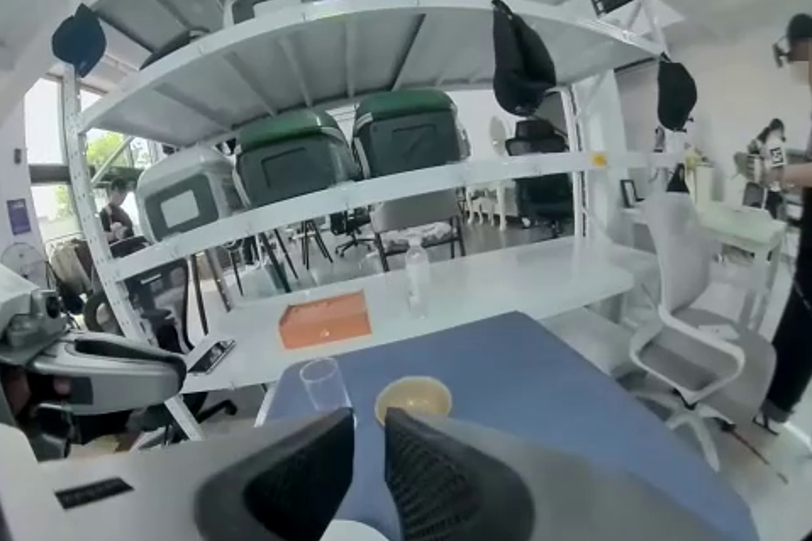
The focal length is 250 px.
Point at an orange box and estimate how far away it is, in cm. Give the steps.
Position in the image: (341, 317)
Endpoints: (281, 329), (367, 312)
Apparent span = √((367 - 281)² + (329 - 312)²) = 88 px
Actual span ≈ 23.8 cm
Distance from the camera = focal length × actual span / apparent span = 250 × 23.8 / 88 = 67.6 cm
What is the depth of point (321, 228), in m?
3.822
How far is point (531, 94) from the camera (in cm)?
42.9
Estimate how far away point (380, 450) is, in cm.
35.0
